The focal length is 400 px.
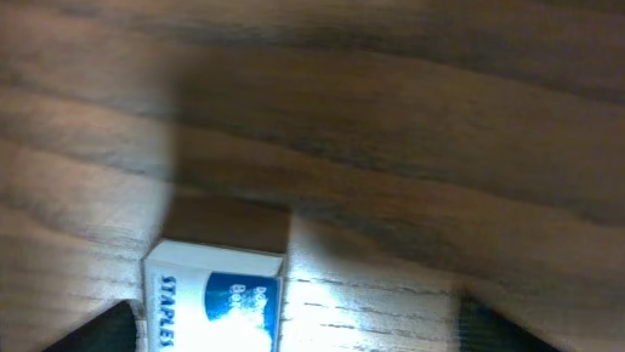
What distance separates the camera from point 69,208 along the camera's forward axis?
0.096 m

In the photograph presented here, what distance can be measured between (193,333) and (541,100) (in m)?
0.092

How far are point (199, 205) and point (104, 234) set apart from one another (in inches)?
1.04

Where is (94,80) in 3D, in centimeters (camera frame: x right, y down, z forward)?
(-5.0, -2.2, 8.8)

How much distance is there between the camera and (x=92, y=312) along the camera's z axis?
0.103m

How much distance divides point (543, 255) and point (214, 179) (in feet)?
0.262

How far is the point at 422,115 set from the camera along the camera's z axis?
88 millimetres

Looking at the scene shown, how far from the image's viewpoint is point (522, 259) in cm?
9.5

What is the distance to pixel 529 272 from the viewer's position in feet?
0.312

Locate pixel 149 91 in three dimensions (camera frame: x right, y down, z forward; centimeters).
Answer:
(-3.7, -1.9, 8.8)

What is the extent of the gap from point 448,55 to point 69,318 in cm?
11.6

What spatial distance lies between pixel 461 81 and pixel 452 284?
0.157 feet

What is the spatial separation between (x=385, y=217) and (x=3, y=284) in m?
0.103

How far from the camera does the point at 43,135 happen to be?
0.092m

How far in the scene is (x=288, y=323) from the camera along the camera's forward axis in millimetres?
101

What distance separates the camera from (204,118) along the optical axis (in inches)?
3.53

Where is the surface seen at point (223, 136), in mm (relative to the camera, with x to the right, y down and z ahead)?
(-21, -9, 91)

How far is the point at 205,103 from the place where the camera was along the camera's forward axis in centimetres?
8.9
